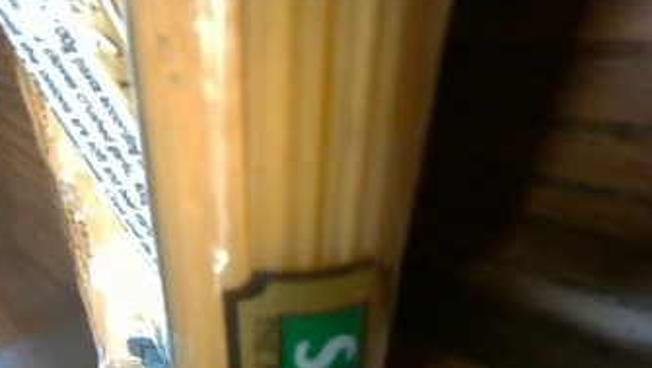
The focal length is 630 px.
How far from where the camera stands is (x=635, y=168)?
0.07 meters

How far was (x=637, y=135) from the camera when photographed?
0.215 ft

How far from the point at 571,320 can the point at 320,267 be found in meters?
0.04

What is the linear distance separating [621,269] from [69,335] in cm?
24.2

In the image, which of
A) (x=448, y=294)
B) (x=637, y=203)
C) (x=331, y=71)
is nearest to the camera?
(x=331, y=71)

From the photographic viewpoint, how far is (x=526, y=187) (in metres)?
0.08

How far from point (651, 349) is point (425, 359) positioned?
3.7cm

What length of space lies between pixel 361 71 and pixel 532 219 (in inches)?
1.60

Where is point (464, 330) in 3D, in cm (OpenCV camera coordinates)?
(2.0, 2.1, 9.5)

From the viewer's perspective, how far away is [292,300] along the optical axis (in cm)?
5.4

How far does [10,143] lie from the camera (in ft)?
0.68

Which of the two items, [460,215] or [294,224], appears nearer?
[294,224]

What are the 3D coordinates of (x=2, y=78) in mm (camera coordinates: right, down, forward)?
(-101, -33, 187)

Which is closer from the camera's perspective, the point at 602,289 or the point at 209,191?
the point at 209,191

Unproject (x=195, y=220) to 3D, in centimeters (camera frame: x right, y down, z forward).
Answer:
(-1.1, 0.3, 5.3)

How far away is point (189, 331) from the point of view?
58 millimetres

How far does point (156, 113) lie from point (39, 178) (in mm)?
170

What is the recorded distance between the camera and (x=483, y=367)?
96 mm

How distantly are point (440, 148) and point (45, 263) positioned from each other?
203 mm

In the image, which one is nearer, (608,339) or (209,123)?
(209,123)

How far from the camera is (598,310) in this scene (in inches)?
3.06

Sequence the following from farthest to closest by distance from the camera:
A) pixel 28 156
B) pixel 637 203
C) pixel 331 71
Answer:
pixel 28 156, pixel 637 203, pixel 331 71

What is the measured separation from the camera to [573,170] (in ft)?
0.24
